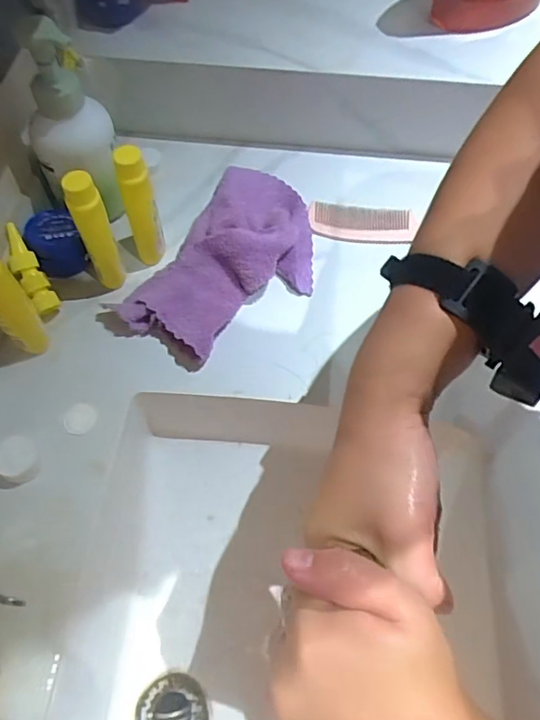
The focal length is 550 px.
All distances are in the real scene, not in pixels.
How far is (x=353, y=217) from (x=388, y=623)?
18.02 inches

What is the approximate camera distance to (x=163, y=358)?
533 mm

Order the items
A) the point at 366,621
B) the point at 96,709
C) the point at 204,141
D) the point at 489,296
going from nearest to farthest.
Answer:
the point at 366,621 < the point at 489,296 < the point at 96,709 < the point at 204,141

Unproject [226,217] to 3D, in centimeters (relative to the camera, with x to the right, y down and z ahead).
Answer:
(-4.7, -15.3, 58.1)

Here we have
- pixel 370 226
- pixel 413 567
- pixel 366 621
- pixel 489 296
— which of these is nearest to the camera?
pixel 366 621

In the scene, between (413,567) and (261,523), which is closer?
(413,567)

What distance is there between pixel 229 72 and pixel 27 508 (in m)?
0.492

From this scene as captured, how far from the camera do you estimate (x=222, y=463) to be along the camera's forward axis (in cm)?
56.8

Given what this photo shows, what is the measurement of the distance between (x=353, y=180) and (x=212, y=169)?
0.168m

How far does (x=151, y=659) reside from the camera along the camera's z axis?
542 millimetres

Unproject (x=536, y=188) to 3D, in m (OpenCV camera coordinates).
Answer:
(0.154, -0.099, 0.318)

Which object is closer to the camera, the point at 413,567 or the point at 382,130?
the point at 413,567

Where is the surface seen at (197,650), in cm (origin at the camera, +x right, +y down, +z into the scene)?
(-7.1, 28.0, 54.3)

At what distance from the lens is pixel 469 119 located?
2.025 feet

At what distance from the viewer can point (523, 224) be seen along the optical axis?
32.5 cm

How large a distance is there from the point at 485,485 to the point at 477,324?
201 mm

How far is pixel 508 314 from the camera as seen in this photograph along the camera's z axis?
0.337m

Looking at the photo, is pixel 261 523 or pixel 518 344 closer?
pixel 518 344

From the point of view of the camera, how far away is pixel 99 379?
0.522 m

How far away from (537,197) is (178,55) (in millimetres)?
444

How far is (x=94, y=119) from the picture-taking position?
1.712 ft

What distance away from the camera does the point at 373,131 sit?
0.652 metres

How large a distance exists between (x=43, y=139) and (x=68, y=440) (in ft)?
0.927
